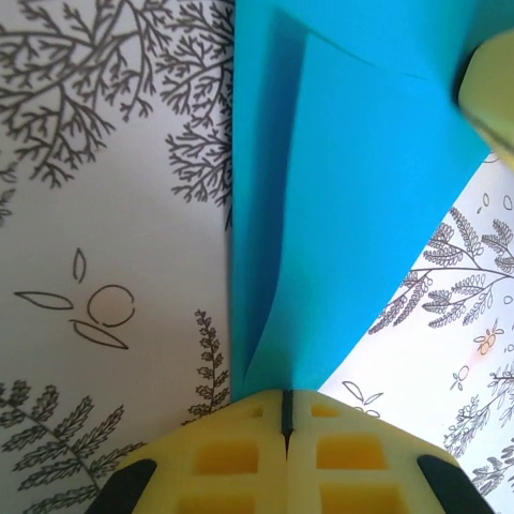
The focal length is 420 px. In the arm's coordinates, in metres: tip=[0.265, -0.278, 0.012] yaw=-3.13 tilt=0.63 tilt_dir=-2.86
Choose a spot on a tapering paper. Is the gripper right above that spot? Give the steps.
Tapering paper: at (350, 214)
Where the gripper would land: (281, 406)
Error right in the image ≈ 0.018 m
Error up in the image ≈ 0.042 m
Image right, in the arm's axes = (cos(yaw), sin(yaw)) = (cos(-3.13), sin(-3.13)) = (-1.000, -0.012)
Image up, in the arm's axes = (-sin(yaw), cos(yaw)) = (0.012, -1.000)
Move = error right * image right + error up * image up = 0.018 * (-1.000, -0.012) + 0.042 * (0.012, -1.000) = (-0.017, -0.042) m
Target = tip + move = (0.265, -0.278) + (-0.017, -0.042) = (0.248, -0.320) m
Distance to move = sqrt((-0.017)^2 + (-0.042)^2) = 0.045 m
Lined up (within 0.02 m)? 0.045 >= 0.02, so no
